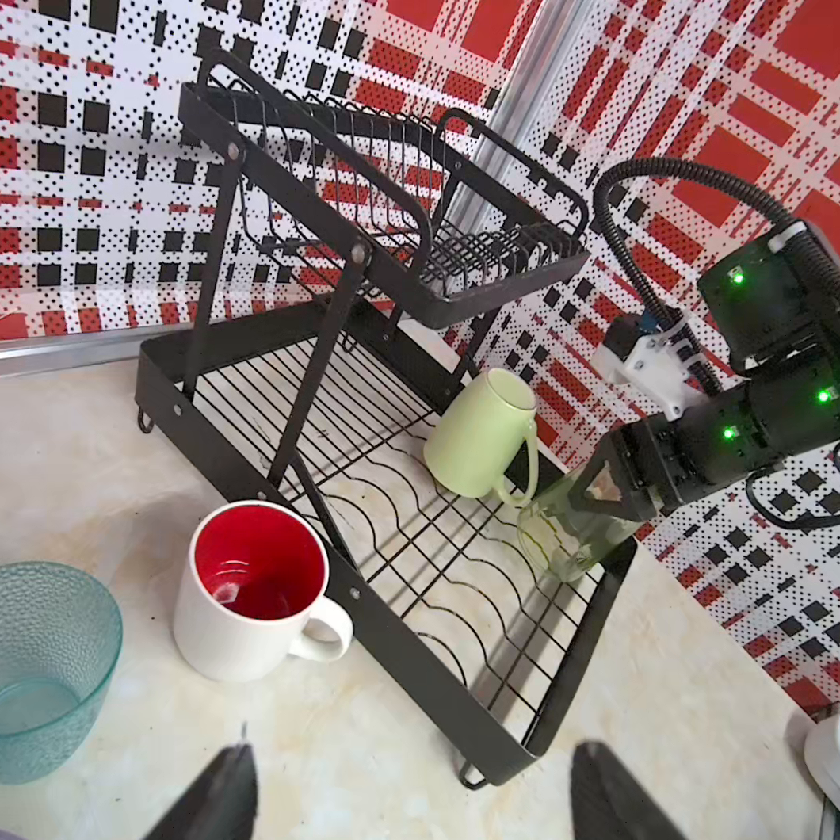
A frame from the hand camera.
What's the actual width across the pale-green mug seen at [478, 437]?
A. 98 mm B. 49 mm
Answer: A
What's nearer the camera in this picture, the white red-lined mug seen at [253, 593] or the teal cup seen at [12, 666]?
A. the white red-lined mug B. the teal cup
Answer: B
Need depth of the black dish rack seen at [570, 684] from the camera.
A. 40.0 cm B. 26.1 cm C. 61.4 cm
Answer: A
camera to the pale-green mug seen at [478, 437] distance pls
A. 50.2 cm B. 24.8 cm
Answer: A
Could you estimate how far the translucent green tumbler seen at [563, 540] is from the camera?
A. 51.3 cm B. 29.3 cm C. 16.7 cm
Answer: A
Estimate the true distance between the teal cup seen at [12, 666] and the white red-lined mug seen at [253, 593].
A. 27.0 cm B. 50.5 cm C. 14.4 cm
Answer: C
